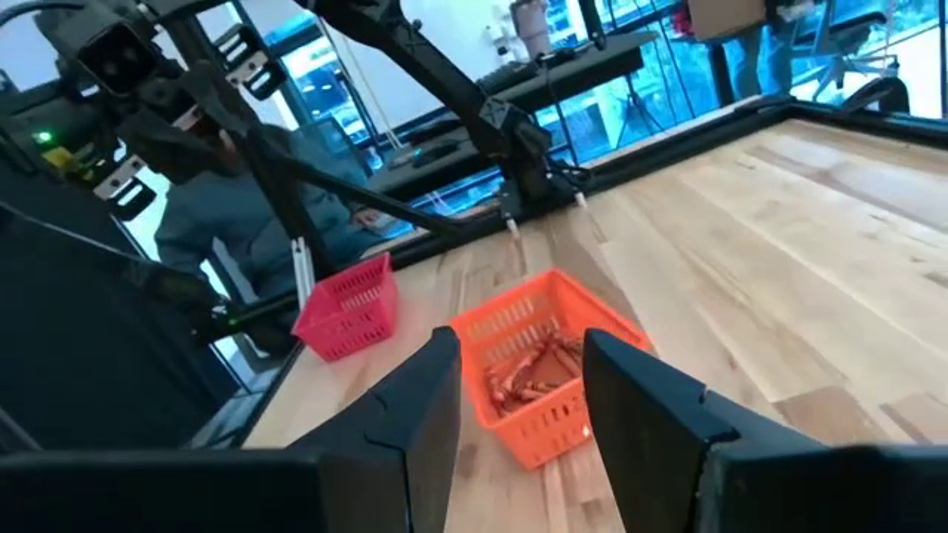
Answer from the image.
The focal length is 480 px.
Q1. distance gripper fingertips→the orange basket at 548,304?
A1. 31.6 centimetres

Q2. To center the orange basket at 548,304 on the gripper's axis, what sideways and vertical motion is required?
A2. 4.6 centimetres to the right, then 12.3 centimetres down

